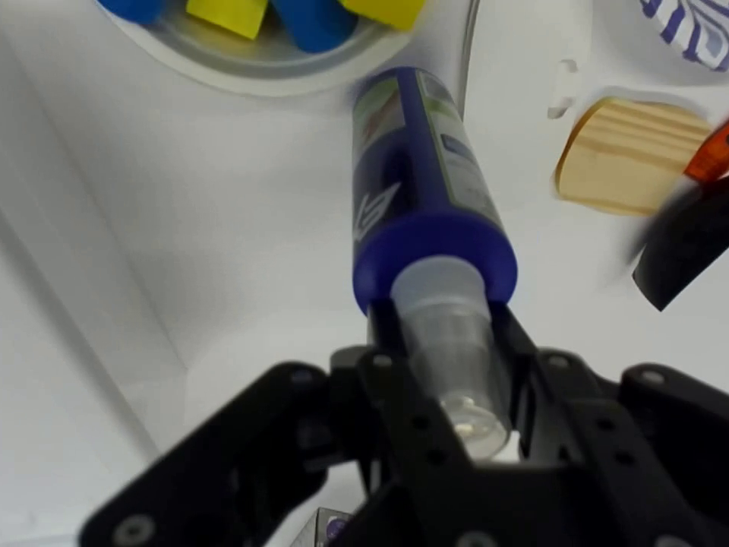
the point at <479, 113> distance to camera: 30 cm
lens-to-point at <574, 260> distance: 36 cm
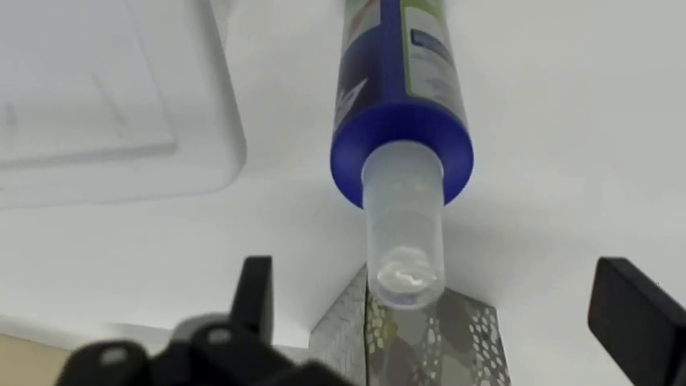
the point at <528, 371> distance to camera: 51 cm
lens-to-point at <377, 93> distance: 21 cm
